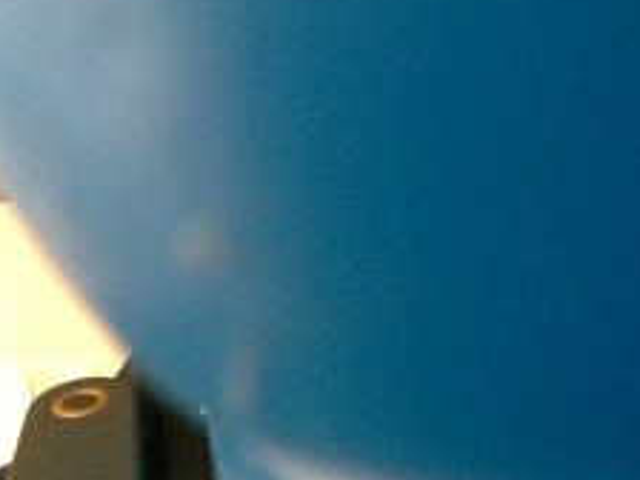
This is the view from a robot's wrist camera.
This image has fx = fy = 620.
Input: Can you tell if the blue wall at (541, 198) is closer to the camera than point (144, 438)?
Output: yes
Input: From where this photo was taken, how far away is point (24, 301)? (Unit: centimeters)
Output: 89.8 centimeters
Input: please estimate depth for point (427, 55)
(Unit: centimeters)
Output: 4.6 centimeters
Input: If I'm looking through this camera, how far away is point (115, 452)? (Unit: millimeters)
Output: 65 millimeters
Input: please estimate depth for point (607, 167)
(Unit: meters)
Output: 0.045 meters
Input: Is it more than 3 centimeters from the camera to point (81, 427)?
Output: yes
